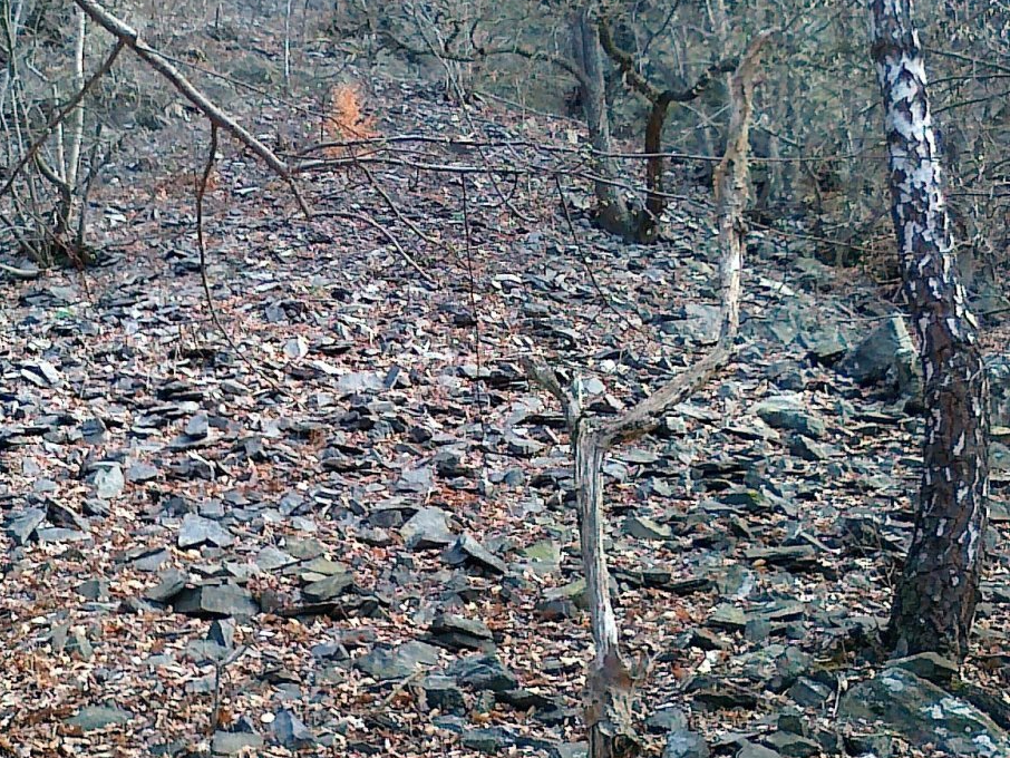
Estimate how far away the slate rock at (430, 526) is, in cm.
691.8
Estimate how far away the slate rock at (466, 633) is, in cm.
576.6
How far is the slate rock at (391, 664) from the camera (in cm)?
549.6
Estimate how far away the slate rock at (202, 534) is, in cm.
670.3
